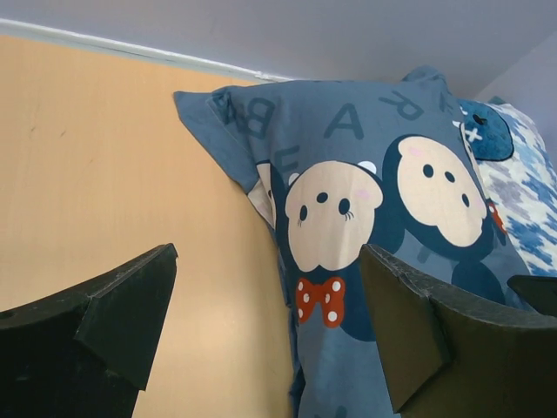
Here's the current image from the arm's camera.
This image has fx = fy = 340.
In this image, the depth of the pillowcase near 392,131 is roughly 0.421 m.
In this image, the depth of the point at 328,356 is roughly 0.343 m.
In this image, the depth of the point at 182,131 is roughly 0.522 m.
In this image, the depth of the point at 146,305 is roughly 0.118 m.
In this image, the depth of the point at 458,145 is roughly 0.448 m.
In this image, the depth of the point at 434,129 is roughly 0.444 m.
